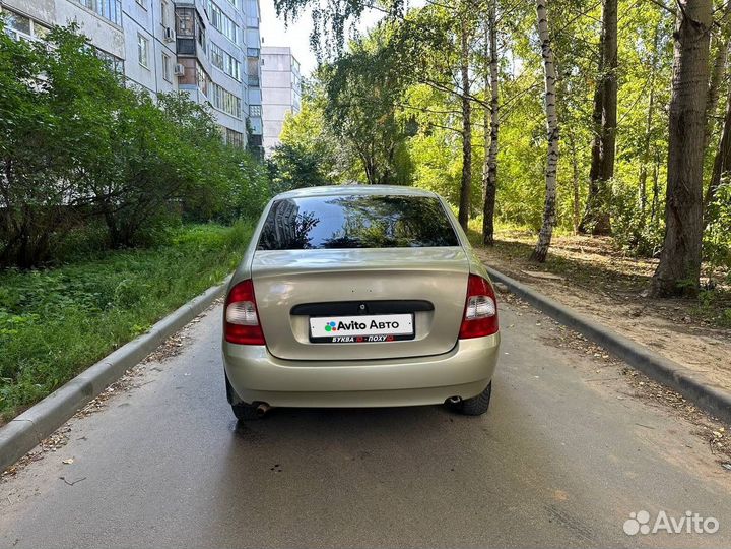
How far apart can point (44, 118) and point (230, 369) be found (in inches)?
232

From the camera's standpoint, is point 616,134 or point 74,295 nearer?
point 74,295

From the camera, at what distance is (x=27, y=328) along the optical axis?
15.8ft

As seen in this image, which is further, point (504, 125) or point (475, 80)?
point (504, 125)

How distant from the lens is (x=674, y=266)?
263 inches

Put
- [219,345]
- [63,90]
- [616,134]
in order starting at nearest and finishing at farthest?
[219,345] < [63,90] < [616,134]

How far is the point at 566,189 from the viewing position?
22.1 m

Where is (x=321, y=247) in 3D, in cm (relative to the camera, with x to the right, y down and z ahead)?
(-29, -18, 334)

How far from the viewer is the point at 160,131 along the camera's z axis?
10352mm

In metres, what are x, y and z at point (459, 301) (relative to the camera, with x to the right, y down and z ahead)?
(0.56, 0.16, 2.97)

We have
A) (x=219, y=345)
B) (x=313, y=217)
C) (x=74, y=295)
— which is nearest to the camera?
(x=313, y=217)

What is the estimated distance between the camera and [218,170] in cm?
1454

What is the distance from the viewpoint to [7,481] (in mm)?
2824

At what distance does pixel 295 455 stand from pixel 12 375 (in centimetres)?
257

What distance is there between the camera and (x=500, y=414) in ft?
11.9

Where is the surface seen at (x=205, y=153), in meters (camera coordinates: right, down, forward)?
(-4.52, -3.43, 14.20)

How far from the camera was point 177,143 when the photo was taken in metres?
10.7

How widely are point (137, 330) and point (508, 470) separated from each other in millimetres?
4057

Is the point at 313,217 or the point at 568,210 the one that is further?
the point at 568,210

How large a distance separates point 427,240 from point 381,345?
939 millimetres

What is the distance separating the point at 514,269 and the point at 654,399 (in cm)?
628

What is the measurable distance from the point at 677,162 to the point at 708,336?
8.30ft

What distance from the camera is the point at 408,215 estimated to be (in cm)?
377
